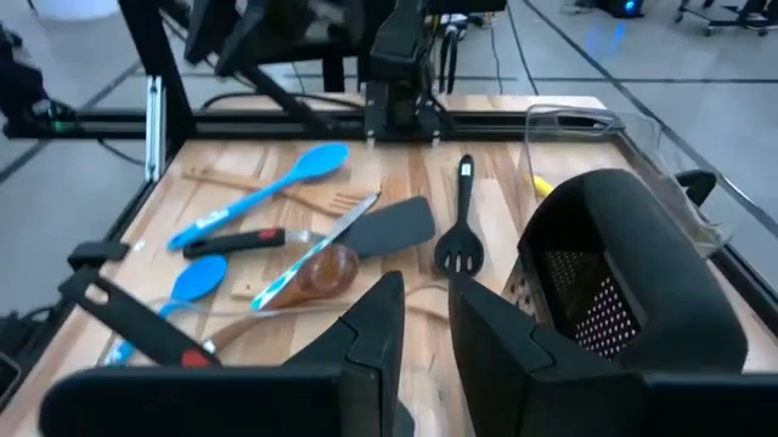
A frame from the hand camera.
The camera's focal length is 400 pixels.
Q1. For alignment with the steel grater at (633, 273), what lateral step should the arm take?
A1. Maybe 8.4 cm to the right.

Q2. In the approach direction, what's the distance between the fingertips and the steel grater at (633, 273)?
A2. 3.9 cm more.

